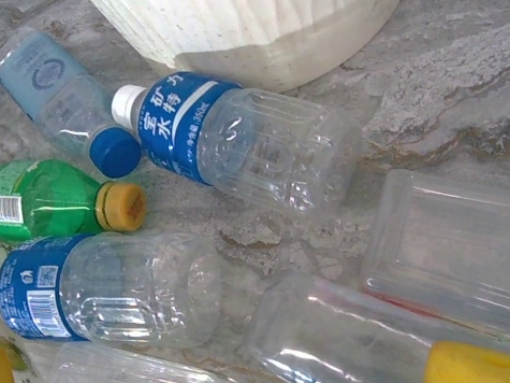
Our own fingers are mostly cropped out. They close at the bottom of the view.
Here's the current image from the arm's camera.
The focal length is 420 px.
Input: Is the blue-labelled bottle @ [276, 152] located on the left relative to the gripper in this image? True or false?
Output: False
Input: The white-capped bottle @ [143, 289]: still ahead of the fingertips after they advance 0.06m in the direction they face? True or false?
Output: True
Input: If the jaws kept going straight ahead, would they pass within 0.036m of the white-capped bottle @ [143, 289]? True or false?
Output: False
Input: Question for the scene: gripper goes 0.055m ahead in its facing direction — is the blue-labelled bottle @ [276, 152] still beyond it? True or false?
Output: True
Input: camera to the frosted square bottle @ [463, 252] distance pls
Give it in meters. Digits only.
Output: 0.182
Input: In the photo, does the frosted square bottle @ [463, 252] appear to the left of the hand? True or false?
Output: False
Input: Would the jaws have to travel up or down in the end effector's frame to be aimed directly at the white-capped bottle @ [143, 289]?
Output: down
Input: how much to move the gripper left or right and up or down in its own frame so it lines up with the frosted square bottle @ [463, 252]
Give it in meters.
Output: right: 0.108, then down: 0.024
